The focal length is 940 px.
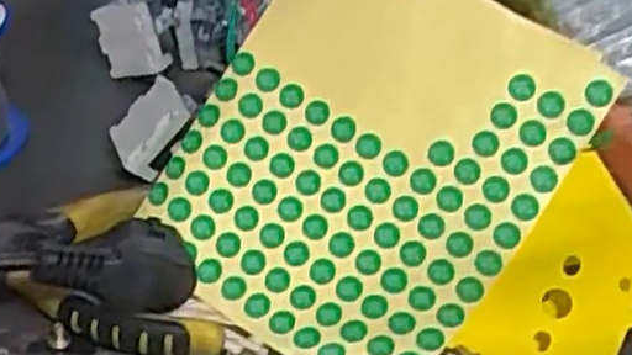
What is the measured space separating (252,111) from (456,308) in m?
0.109

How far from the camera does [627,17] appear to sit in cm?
42.2

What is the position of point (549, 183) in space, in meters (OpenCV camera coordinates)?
(0.085, 0.002, 0.343)

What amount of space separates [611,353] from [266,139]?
5.81 inches

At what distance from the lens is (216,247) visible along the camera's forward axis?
0.358 m

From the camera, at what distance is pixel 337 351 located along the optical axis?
328 mm

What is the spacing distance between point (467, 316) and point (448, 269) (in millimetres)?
19

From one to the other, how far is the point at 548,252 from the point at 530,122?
0.048m

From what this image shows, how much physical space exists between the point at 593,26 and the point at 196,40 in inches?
8.05

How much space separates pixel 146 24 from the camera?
18.46 inches

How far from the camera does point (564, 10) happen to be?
425mm

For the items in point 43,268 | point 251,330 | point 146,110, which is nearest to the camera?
point 43,268

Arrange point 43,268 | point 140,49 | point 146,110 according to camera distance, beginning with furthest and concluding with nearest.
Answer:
point 140,49 > point 146,110 > point 43,268

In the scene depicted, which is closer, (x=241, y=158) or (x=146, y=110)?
(x=241, y=158)

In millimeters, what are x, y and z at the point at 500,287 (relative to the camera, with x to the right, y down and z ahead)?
(65, 39, 335)

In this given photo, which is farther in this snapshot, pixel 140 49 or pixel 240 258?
pixel 140 49

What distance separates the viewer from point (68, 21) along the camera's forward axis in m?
0.569

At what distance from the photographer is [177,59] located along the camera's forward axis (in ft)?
1.656

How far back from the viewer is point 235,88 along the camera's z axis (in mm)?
373

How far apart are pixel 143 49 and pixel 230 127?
132 millimetres

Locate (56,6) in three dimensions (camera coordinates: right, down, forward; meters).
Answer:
(-0.162, -0.107, 0.583)

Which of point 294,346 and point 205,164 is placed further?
point 205,164

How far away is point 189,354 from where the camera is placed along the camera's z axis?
32.5 cm
